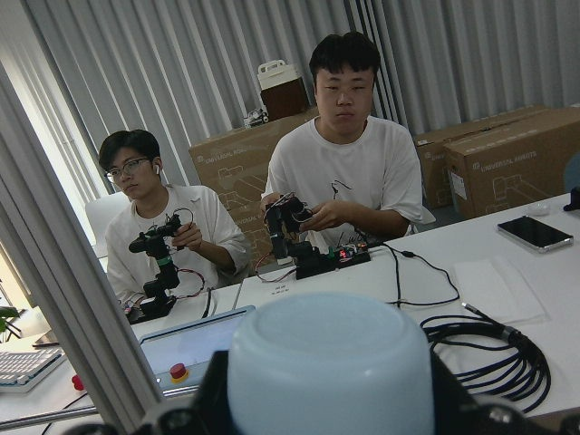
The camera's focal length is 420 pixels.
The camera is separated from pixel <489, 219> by 1.07 m.
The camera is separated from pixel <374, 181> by 1.42 m.
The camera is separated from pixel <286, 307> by 0.14 m.
